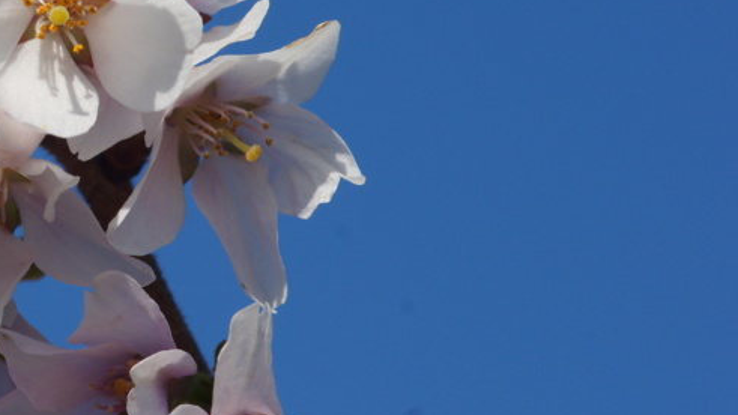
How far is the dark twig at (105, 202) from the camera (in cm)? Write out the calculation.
Endpoints: (46, 136), (206, 372)
Actual size ≈ 4.0 cm
Size in pixels = √((206 - 46)² + (372 - 136)²) = 285 px
Focal length ≈ 6700 px
Depth = focal length · actual size / size in pixels = 6700 · 4.0 / 285 = 94.0 cm
